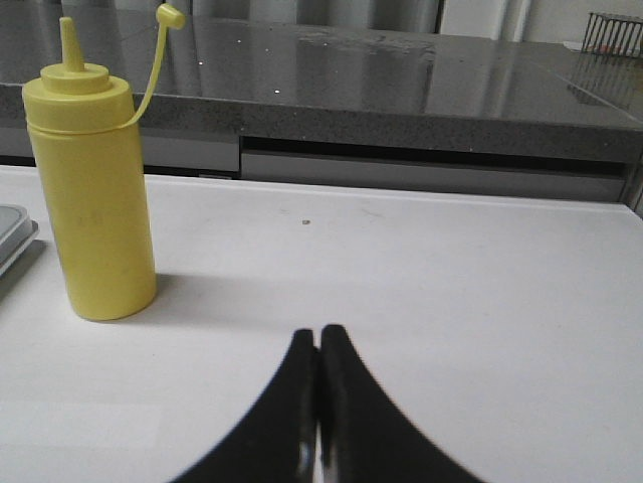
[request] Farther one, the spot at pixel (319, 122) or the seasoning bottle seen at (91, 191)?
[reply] The spot at pixel (319, 122)
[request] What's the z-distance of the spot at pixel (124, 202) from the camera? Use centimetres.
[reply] 32.7 centimeters
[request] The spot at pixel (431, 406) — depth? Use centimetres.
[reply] 31.7 centimeters
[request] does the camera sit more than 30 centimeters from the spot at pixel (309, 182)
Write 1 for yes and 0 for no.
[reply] 1
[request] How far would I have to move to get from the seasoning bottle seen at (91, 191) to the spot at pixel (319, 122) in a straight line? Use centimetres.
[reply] 29.0 centimeters
